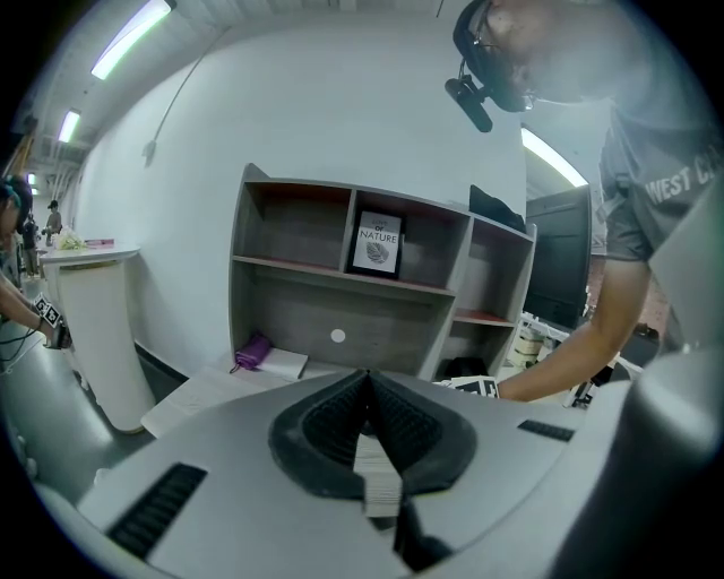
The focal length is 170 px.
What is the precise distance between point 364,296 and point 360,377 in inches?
17.37

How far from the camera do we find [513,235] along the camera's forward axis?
0.406m

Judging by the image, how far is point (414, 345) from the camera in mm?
567

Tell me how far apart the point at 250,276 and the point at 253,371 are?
295mm

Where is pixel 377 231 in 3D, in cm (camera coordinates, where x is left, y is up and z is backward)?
(-3.7, 16.9, -48.6)

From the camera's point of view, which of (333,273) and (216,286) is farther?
(216,286)

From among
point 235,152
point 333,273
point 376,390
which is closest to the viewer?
point 376,390

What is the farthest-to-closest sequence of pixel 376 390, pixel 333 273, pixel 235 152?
pixel 235 152
pixel 333 273
pixel 376 390

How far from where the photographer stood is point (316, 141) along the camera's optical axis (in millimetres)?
449

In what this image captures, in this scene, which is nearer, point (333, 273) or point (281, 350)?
point (333, 273)

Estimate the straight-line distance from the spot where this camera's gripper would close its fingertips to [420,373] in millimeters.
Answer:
525

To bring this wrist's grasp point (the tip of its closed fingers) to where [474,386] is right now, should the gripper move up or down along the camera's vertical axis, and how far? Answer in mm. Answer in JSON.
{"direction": "down", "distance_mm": 114}

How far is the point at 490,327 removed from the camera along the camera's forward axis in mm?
543

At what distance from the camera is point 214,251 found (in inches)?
19.81

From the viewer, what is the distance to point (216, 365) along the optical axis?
0.397 m

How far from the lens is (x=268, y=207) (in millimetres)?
481

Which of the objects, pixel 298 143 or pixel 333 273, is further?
pixel 298 143

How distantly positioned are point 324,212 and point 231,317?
415mm

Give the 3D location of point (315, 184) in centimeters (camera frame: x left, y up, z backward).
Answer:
(11.9, 25.1, -36.7)

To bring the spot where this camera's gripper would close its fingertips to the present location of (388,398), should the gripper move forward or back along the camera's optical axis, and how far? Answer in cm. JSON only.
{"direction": "back", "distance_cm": 2.6}

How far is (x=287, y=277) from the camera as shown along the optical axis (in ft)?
1.703

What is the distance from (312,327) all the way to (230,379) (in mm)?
300

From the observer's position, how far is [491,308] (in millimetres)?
553

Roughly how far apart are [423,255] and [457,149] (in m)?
0.412

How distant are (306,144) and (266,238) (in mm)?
342

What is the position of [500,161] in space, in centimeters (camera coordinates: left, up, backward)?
(-52.5, 49.4, -46.2)

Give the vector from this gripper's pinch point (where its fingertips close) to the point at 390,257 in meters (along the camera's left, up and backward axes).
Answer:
(-0.068, 0.145, -0.377)
